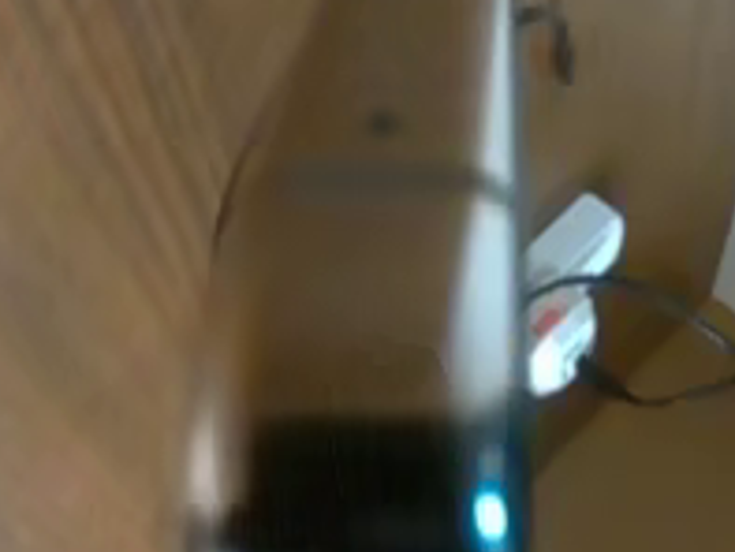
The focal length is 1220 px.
please estimate depth for the point at 651,72
Roughly is fine. Reply in plain English.
Answer: That's 25 in.
Report the depth value at the point at 654,441. Roughly is fine. Reply in plain English.
Answer: The camera is 42 in from the point at 654,441.
Can you tell me which is farther away, the point at 733,199 or the point at 117,535? Reply in plain English.
Answer: I think the point at 733,199.
What depth would a depth sensor at the camera report for the point at 61,221? Roughly is fine. Reply in plain English.
Answer: Depth: 15 in.
The point at 651,497: less than 81 in from camera?
Answer: Yep
What's the depth to the point at 76,359? Roughly is fine. Reply in plain English.
Answer: The depth is 17 in.
Please determine how far apart the point at 61,221 and the point at 654,441 are. Roughly is fine. Reply in plain English.
Answer: Around 31 in.
